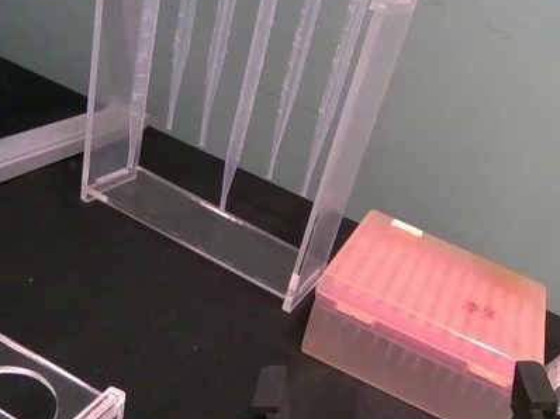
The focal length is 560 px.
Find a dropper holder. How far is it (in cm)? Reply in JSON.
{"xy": [239, 236], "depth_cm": 36.0}
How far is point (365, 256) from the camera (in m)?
0.29
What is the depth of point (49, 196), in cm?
34.1
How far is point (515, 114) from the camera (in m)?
0.63
